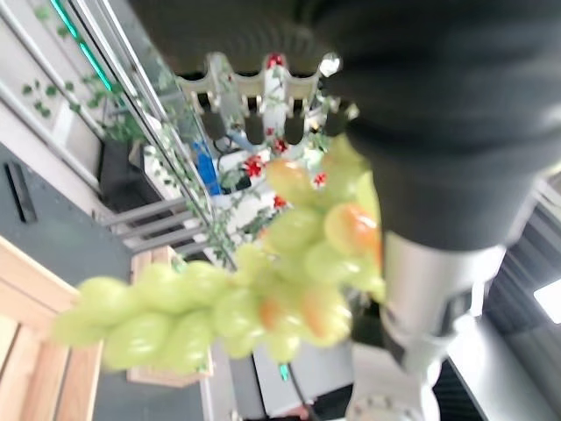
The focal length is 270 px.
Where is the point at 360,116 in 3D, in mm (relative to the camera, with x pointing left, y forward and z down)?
(-19, 69, -28)

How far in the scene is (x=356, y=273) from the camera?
129 mm

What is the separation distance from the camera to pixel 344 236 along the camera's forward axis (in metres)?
0.12

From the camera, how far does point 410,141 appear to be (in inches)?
2.40

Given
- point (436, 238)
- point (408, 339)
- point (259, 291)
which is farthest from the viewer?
point (259, 291)

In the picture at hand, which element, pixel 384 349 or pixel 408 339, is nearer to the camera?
pixel 408 339

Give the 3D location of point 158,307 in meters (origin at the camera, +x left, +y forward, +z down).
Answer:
(0.062, 0.135, 0.040)

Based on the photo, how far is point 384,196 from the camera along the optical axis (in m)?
0.08

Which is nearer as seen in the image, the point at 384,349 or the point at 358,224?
the point at 358,224

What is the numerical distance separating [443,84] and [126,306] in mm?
148

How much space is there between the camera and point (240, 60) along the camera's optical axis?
92 millimetres

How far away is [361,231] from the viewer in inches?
4.62

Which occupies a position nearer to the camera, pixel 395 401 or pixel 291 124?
pixel 291 124

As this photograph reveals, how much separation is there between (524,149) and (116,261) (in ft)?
3.58

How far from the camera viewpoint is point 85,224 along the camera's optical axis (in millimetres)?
849

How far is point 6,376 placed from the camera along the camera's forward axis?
0.42 m

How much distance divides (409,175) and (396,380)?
0.775ft

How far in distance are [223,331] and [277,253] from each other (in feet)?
0.15

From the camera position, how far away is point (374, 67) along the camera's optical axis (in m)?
0.06

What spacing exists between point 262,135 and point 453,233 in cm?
14.9

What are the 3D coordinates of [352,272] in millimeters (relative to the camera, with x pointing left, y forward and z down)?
(-32, 128, 22)

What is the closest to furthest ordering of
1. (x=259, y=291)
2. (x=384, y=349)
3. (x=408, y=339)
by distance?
(x=408, y=339)
(x=259, y=291)
(x=384, y=349)

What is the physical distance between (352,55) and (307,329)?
0.12 m
